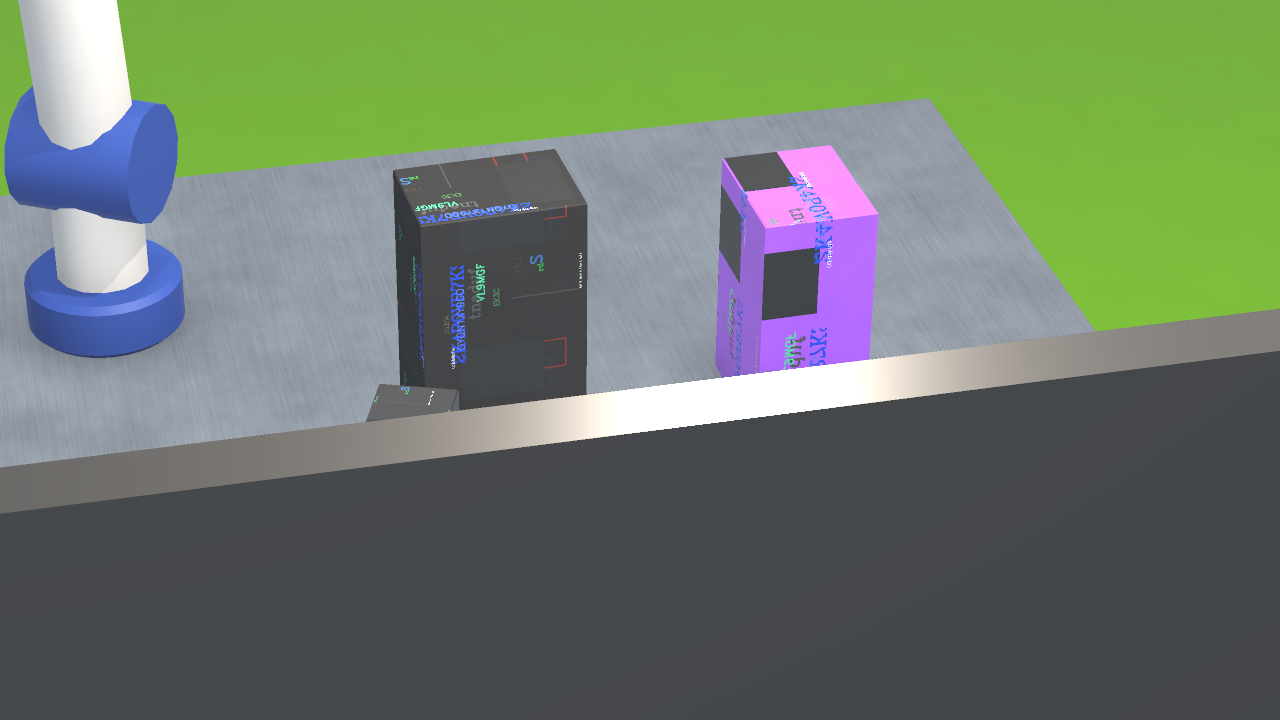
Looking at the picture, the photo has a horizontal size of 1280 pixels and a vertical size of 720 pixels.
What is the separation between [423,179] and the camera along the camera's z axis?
1625 millimetres

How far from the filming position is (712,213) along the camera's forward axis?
6.343 ft

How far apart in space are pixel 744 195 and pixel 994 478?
87.7 cm

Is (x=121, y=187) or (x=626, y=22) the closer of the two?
(x=121, y=187)

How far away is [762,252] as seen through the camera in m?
1.652

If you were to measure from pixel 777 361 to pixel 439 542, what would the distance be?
928 mm

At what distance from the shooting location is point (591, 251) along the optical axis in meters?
1.891

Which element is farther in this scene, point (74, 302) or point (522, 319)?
point (74, 302)

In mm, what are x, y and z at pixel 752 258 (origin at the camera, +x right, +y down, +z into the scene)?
(62, -56, 1673)

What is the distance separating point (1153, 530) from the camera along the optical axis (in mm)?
827

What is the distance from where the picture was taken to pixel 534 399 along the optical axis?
5.450 ft

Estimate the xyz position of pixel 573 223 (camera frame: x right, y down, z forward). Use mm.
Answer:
(-35, -72, 1609)

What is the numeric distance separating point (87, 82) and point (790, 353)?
0.420 m

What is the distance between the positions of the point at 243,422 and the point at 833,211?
14.04 inches

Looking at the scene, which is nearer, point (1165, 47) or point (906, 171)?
point (906, 171)

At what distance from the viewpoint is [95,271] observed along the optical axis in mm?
1764

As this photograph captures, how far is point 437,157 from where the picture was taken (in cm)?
199.1
